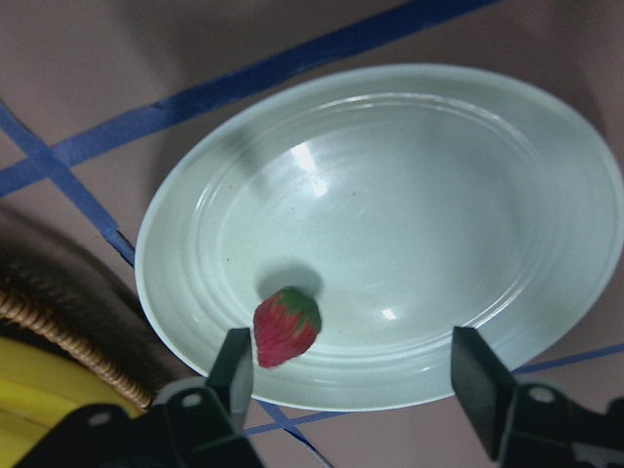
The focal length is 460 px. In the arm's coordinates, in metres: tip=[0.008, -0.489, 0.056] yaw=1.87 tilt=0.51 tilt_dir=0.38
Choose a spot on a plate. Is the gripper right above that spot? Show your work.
Plate: pixel (432, 199)
Where the gripper would land: (341, 243)
Offset right in the image ≈ 0.036 m
Offset up in the image ≈ 0.021 m
Image right, in the arm's axes = (cos(yaw), sin(yaw)) = (cos(1.87), sin(1.87)) = (-0.295, 0.956)
Image up, in the arm's axes = (-sin(yaw), cos(yaw)) = (-0.956, -0.295)
Move = offset right × image right + offset up × image up = 0.036 × (-0.295, 0.956) + 0.021 × (-0.956, -0.295) = (-0.031, 0.028) m
Goal = tip + move = (0.008, -0.489) + (-0.031, 0.028) = (-0.023, -0.461) m
Length of the move = √((-0.031)² + 0.028²) = 0.042 m
Lined up (within 0.02 m)? 0.042 ≥ 0.02, so no
